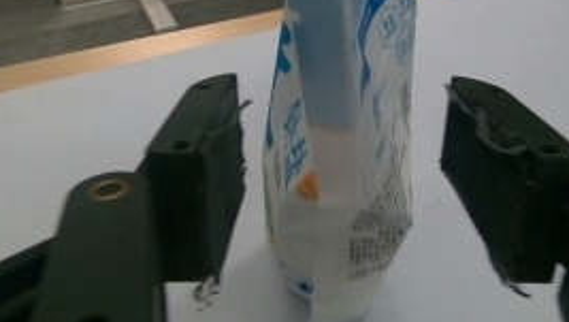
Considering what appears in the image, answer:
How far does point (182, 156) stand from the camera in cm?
7.8

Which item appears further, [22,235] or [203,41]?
[203,41]

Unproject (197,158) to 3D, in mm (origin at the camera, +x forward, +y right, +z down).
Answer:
(78, -14, 0)

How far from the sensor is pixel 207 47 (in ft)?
1.131

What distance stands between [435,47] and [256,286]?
0.822 feet

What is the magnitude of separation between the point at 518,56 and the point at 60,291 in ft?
1.297

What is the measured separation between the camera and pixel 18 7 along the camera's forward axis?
4.765 feet

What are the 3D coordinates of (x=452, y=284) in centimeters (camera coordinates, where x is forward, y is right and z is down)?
(23.0, 8.4, 6.1)

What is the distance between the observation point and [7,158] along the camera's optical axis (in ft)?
0.861

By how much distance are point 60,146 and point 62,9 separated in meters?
1.428

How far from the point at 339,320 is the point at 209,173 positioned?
0.142m

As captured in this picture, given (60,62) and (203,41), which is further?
(203,41)

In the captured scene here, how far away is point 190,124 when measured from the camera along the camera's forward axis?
0.086 metres

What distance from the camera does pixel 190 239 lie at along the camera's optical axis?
84mm

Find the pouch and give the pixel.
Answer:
[346,97]

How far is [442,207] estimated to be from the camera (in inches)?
10.26

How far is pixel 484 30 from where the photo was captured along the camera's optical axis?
15.41 inches

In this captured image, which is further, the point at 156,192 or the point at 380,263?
the point at 380,263
